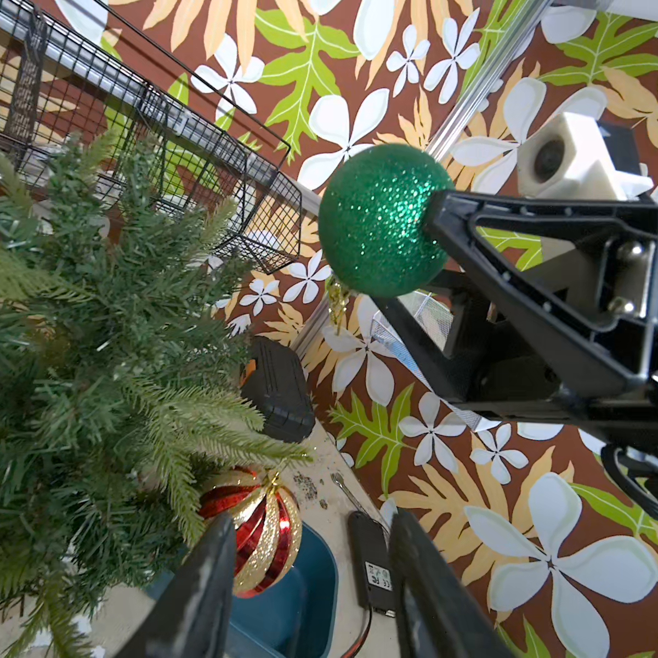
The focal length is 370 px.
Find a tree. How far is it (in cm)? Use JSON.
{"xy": [28, 444], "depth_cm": 19.8}
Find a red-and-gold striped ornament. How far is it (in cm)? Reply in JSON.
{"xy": [244, 492], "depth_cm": 23.4}
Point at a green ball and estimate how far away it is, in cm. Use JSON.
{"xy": [383, 256], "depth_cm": 13.6}
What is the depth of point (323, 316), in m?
0.978
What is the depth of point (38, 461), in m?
0.203
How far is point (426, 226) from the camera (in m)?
0.126
